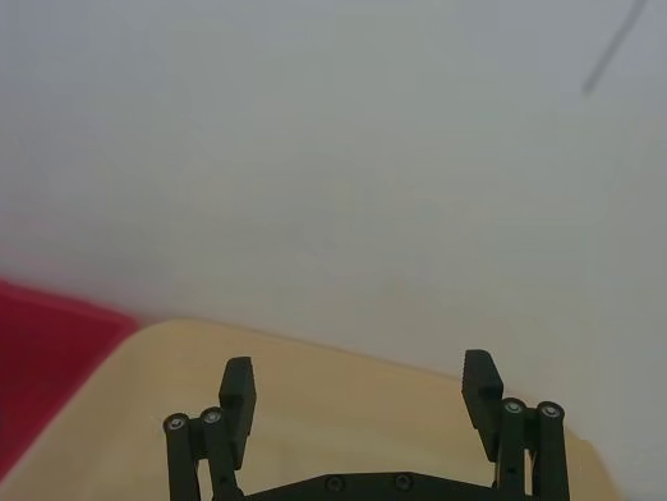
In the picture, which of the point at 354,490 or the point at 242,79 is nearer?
the point at 354,490

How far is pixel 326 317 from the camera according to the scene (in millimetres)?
403

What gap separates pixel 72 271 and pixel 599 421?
451 millimetres

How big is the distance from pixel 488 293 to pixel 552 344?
0.219 ft

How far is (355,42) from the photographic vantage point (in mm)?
300

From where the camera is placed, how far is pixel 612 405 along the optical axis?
0.393m

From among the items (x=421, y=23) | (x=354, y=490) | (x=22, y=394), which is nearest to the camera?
(x=354, y=490)

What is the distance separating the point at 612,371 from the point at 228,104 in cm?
34.3

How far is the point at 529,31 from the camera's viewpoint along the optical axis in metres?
0.280

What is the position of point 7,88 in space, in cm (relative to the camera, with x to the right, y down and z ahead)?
(-22.5, -11.2, 34.6)

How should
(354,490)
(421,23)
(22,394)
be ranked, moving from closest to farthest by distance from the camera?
(354,490) → (421,23) → (22,394)

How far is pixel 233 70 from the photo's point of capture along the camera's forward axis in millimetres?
321

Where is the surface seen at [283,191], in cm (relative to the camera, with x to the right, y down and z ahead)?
(-3.6, -4.2, 35.6)

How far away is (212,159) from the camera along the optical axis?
13.86 inches

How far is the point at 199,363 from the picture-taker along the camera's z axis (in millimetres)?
359

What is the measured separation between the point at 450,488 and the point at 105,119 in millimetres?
335

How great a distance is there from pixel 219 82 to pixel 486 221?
0.199 m

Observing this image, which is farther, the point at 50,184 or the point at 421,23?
the point at 50,184

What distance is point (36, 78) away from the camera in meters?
0.340

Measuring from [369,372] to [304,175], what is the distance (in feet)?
0.489

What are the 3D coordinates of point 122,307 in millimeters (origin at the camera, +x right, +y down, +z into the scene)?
(-181, 49, 429)

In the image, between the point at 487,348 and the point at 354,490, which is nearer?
the point at 354,490

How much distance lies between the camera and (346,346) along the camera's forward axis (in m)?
0.411
